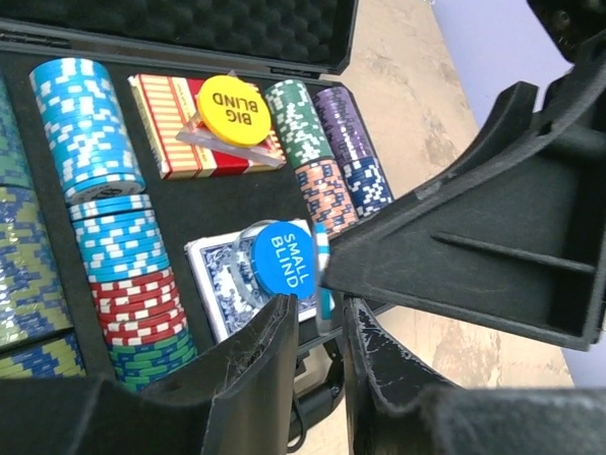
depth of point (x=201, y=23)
Approximately 32.1 centimeters
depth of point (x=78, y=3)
Approximately 26.8 centimeters
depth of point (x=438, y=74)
Approximately 67.2 centimeters
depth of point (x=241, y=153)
Approximately 28.6 centimeters
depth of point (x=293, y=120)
Approximately 33.2 centimeters
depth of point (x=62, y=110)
Approximately 23.0 centimeters
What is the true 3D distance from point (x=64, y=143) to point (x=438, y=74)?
Approximately 58.9 centimeters
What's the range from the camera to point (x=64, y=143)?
Approximately 22.8 centimeters
